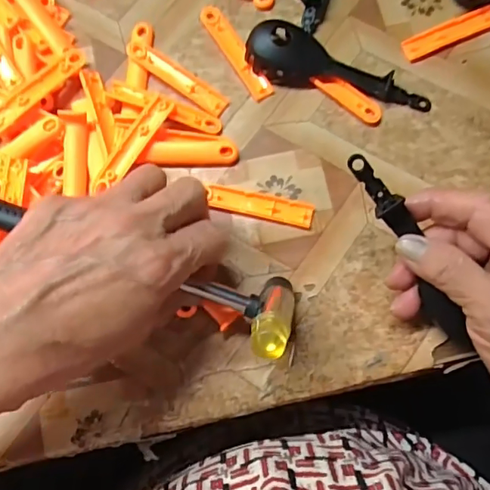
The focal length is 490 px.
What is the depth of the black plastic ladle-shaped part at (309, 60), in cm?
32.4
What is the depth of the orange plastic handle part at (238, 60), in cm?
33.3
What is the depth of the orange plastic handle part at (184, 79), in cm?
32.8
